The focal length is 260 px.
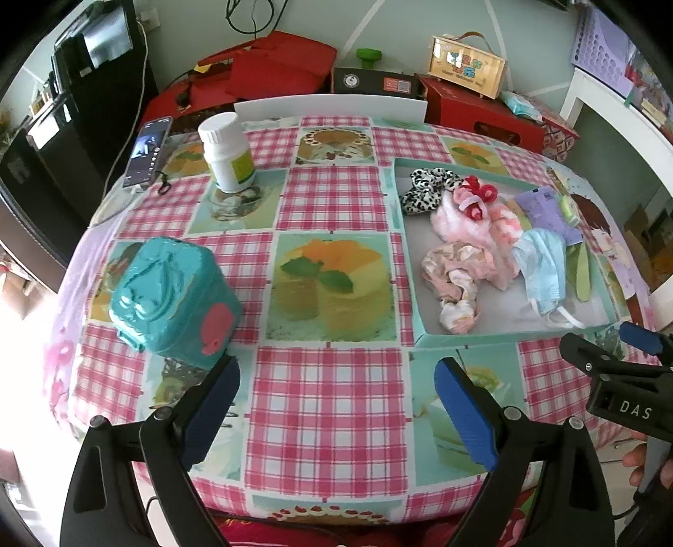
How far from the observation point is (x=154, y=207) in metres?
0.298

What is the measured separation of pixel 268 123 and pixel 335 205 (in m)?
0.266

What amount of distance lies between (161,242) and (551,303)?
14.43 inches

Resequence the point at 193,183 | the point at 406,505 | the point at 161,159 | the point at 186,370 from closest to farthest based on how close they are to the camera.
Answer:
the point at 406,505, the point at 186,370, the point at 193,183, the point at 161,159

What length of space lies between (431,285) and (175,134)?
79.3 centimetres

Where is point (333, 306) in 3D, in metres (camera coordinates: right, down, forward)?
(-0.002, 0.015, 0.228)

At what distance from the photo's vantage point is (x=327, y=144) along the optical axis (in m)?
0.358

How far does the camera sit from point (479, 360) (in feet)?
0.651

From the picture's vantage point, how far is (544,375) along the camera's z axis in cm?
18.3

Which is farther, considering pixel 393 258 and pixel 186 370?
pixel 393 258

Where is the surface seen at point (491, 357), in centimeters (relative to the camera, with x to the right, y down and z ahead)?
(14.2, 6.2, 19.8)

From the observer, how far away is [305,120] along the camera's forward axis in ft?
1.297

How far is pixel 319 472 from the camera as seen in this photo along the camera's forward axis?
15.5 cm

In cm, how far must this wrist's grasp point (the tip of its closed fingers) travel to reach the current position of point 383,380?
8.5

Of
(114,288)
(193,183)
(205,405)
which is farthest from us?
(193,183)

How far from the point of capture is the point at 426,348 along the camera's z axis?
8.13 inches

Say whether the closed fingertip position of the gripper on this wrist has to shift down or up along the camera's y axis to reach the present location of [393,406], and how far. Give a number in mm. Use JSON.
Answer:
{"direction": "down", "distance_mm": 57}

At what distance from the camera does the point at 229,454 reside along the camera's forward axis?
16.1 cm

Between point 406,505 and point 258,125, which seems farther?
point 258,125

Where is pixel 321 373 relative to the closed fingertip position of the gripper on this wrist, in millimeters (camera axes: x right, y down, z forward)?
(-11, 32, 70)

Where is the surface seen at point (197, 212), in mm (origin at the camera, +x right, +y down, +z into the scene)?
(-180, -100, 293)

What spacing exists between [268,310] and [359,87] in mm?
461

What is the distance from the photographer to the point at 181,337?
5.45 inches

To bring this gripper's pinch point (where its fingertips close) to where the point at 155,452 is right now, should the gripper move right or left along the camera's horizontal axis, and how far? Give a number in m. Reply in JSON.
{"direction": "left", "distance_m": 0.049}

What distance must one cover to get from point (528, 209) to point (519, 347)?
181 mm

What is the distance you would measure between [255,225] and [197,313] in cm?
15.4

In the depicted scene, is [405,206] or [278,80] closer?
[405,206]
